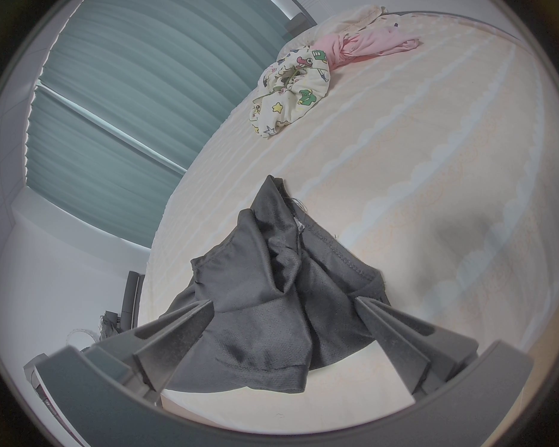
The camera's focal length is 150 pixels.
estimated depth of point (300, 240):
5.7 in
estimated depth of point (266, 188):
7.2 in
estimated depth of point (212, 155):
24.9 in
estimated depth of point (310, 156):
7.6 in
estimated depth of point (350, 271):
4.2 in
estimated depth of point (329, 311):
4.0 in
